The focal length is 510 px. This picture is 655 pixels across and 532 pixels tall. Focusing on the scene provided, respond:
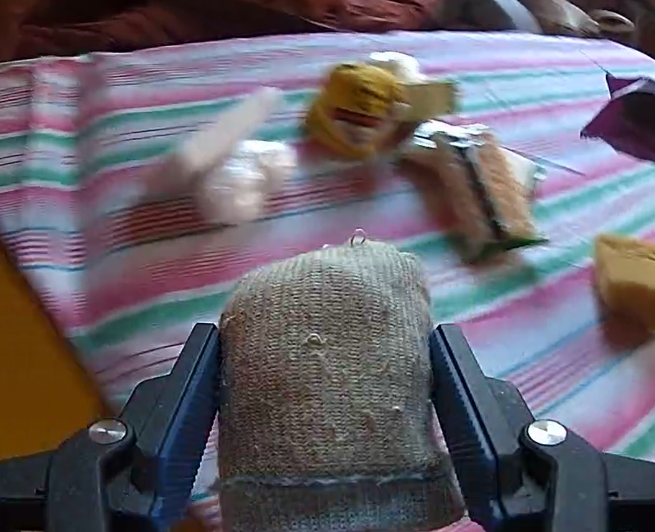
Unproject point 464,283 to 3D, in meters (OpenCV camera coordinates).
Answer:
(0.084, 0.012, 0.305)

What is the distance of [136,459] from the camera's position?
0.075m

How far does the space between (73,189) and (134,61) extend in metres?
0.165

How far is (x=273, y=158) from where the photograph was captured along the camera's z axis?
11.82 inches

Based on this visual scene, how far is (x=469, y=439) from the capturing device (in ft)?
0.278

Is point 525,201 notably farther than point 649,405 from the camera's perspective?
Yes

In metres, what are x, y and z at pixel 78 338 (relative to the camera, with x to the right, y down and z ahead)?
(-0.132, 0.042, 0.245)

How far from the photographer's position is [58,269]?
0.871 ft

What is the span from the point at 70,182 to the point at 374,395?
29.3cm

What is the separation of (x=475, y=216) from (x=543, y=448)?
10.13 inches

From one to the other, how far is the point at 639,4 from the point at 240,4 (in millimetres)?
1684

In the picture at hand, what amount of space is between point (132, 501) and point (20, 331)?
6.65 inches

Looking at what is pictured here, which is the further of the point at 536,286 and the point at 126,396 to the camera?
the point at 536,286

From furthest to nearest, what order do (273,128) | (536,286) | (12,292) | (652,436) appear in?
(273,128) > (536,286) > (652,436) > (12,292)

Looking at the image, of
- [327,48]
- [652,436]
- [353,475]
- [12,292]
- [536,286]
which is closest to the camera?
[353,475]

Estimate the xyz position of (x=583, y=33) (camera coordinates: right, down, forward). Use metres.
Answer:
(0.652, -0.567, 1.055)

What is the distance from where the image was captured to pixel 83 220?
295mm

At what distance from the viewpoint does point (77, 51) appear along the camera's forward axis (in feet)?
1.487

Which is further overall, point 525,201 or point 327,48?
point 327,48

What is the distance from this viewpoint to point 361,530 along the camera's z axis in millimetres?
95

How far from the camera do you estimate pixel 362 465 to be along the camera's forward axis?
0.099 meters

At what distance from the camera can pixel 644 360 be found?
279 mm

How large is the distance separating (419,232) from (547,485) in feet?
0.874
